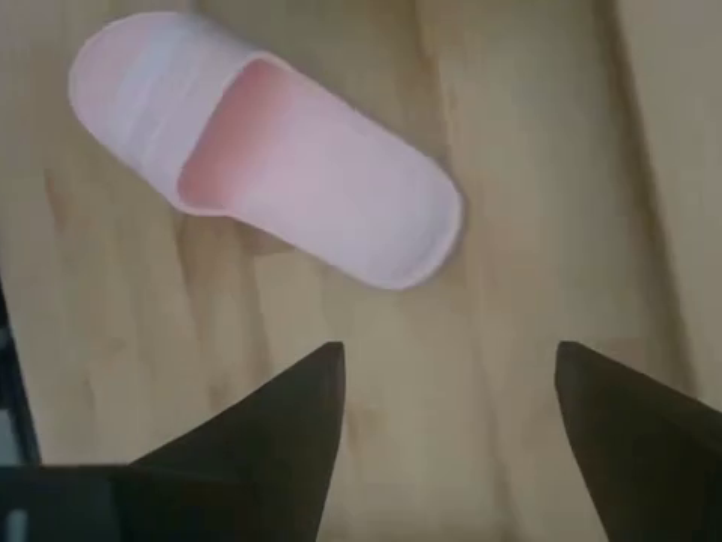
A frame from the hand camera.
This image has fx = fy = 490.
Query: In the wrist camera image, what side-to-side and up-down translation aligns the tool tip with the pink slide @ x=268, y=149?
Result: Needs 9.0 cm to the left and 2.5 cm up to point at the pink slide @ x=268, y=149.
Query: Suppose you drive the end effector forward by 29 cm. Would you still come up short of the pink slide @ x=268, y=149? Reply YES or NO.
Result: NO
